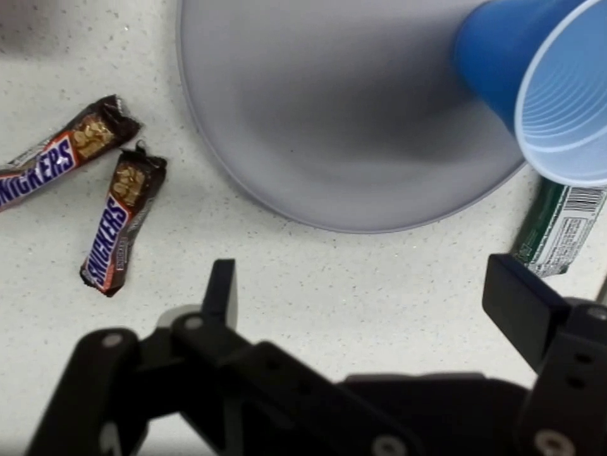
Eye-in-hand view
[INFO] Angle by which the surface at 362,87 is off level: 1 degree
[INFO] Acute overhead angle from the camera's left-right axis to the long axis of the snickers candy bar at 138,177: 62 degrees
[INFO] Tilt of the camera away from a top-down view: 31 degrees
